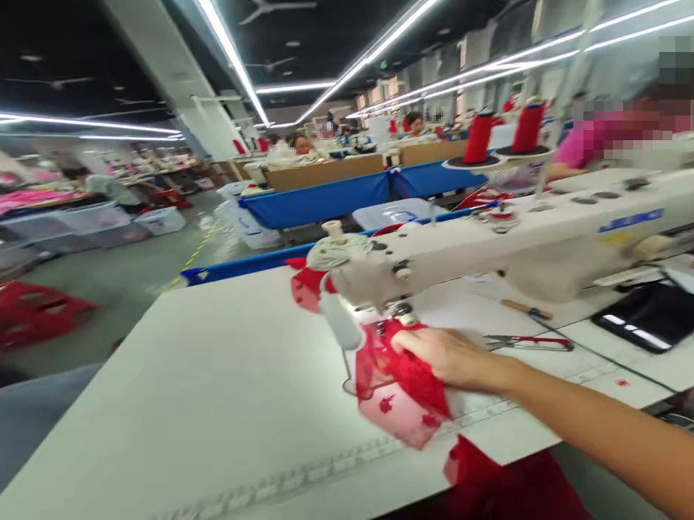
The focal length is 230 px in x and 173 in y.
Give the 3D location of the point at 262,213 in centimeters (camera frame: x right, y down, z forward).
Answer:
(-54.3, -41.2, 158.7)

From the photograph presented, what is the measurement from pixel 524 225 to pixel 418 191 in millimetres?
1818

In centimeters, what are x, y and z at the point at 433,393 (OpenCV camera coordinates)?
(9.9, 20.1, 25.2)

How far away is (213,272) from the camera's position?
739 millimetres

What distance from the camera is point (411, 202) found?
1296mm

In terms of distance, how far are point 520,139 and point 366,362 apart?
2.105ft

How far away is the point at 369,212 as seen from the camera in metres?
1.218

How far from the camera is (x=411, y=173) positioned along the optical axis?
5.664ft

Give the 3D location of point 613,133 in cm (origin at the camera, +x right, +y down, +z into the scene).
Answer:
(123.0, -78.3, 90.1)

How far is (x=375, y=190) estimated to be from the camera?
1683mm

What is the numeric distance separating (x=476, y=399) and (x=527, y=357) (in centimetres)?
10.2

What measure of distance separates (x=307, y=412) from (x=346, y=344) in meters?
0.178

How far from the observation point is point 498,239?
221 millimetres

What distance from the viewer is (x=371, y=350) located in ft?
1.129

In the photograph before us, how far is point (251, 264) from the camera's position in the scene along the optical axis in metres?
0.712

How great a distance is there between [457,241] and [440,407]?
0.808 ft

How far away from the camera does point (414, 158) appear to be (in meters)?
1.624
